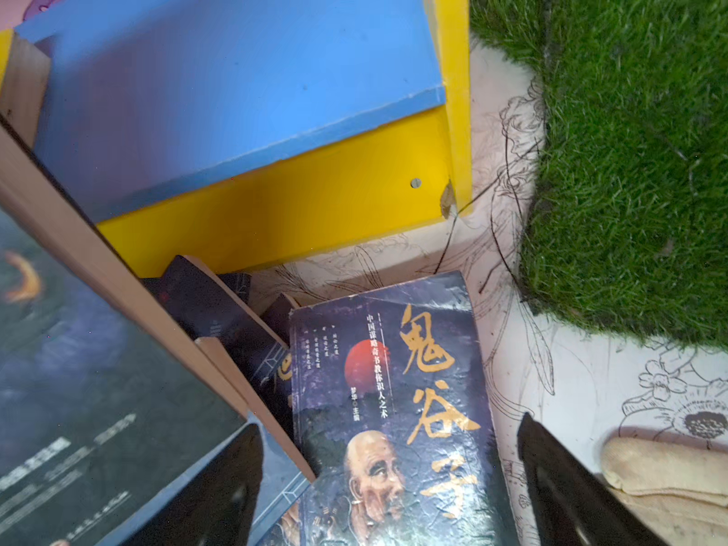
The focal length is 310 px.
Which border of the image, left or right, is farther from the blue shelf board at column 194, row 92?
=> right
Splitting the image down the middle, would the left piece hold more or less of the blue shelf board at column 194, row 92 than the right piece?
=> more
